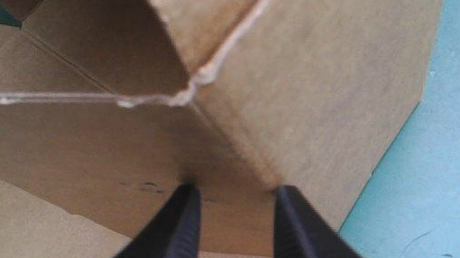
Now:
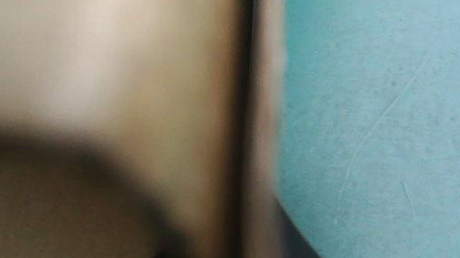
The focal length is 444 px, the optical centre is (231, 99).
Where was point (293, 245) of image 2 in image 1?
on the gripper
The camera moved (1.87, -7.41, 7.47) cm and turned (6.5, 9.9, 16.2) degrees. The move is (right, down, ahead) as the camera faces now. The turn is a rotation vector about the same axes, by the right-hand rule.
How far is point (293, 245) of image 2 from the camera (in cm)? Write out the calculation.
Same point in image 1: it moves with the camera, so can't triangulate
Depth by eye ≈ 8.8 cm
